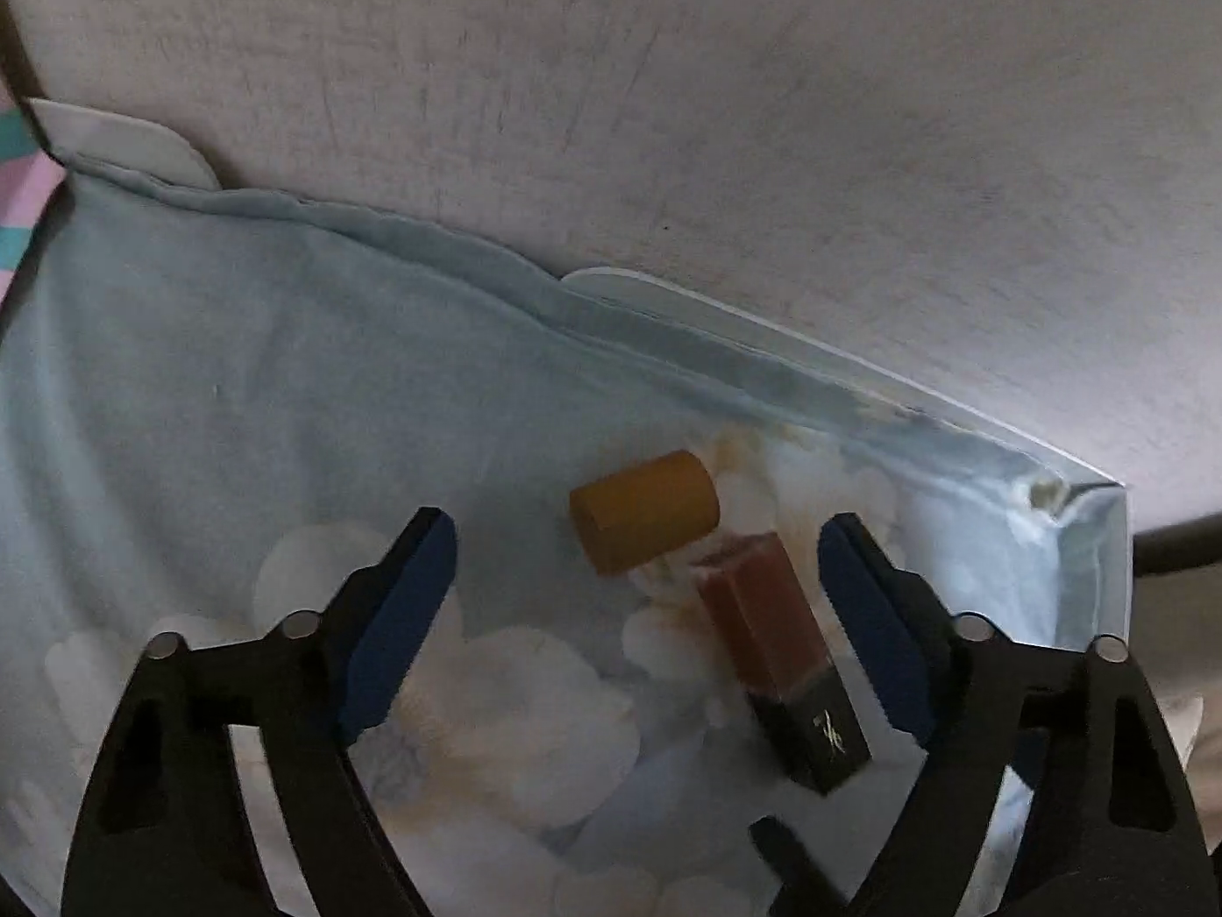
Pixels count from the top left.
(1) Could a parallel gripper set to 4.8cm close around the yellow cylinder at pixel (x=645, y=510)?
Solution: Yes.
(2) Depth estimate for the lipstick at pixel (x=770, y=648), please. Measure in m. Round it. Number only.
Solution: 0.12
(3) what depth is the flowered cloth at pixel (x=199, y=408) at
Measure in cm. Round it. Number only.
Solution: 11
